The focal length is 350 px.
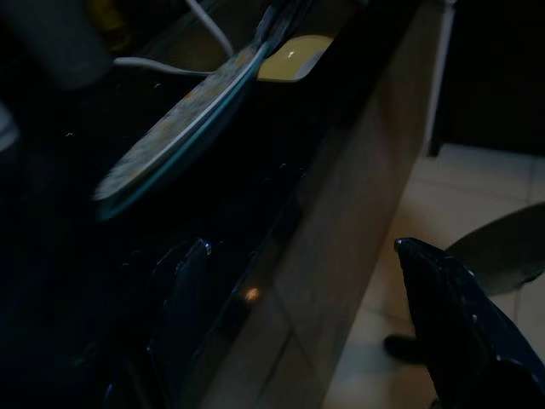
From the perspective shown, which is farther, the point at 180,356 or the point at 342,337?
the point at 342,337

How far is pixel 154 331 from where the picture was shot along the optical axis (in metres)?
0.069

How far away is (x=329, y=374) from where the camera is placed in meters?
0.790

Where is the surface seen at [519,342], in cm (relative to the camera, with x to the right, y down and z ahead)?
(4.6, 2.7, 6.5)

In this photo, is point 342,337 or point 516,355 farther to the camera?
point 342,337

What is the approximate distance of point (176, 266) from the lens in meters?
0.088

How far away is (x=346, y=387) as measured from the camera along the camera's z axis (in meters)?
0.900

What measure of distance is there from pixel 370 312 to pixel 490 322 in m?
1.001

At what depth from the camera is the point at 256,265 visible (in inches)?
10.85

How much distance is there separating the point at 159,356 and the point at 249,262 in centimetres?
19.9

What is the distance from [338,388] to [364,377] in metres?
0.074

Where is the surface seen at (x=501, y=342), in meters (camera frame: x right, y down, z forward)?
(0.042, 0.027, 0.065)

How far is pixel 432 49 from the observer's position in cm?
92.1

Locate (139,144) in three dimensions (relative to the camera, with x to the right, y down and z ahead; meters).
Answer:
(-0.111, -0.045, 0.276)

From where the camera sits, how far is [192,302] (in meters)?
0.092

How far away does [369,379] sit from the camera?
35.34 inches

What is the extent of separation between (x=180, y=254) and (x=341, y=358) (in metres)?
0.950

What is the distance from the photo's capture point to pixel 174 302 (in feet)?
0.263

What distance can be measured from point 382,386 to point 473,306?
949 mm
